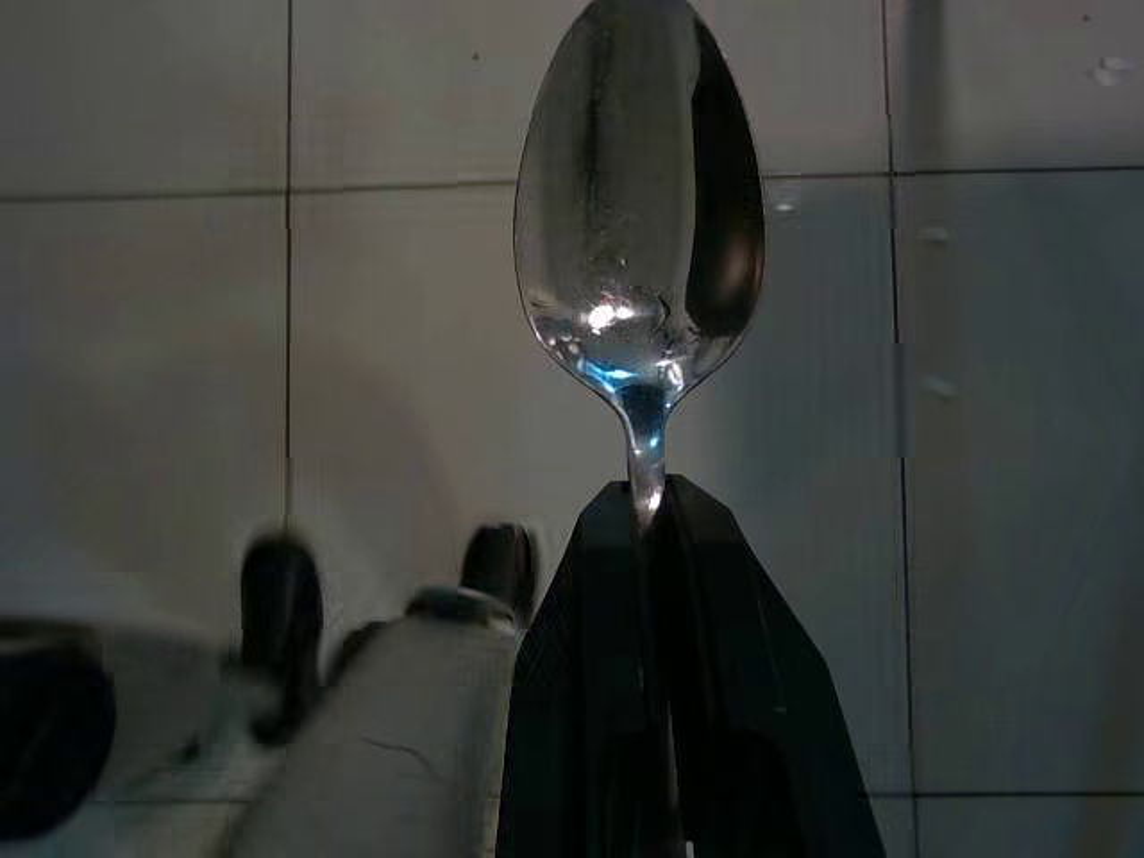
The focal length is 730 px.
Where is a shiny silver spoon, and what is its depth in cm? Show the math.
Pixel: (637, 233)
Opposite edges: (517, 266), (762, 266)
Apparent size = 762 - 517 = 245 px
Real size ~ 3.9 cm
Distance from the camera = focal length * real size / apparent size = 730 * 3.9 / 245 = 11.6 cm
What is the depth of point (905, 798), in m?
0.65
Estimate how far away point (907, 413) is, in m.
0.67
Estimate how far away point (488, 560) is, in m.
0.63
